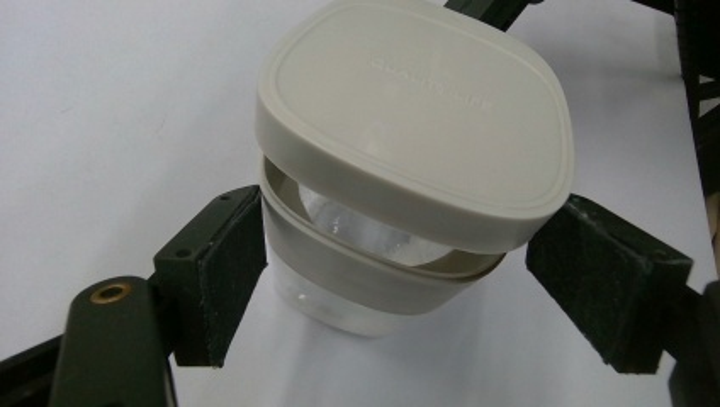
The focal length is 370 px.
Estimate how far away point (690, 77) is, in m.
0.305
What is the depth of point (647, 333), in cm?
7.1
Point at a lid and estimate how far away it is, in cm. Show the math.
Pixel: (413, 121)
Opposite edges: (270, 57), (569, 177)
Span in pixels = sqrt((569 - 270)^2 + (177 - 57)^2) = 322 px
True span: about 7.0 cm
Depth = focal length * true span / span in pixels = 370 * 7.0 / 322 = 8.0 cm
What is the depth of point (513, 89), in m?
0.090
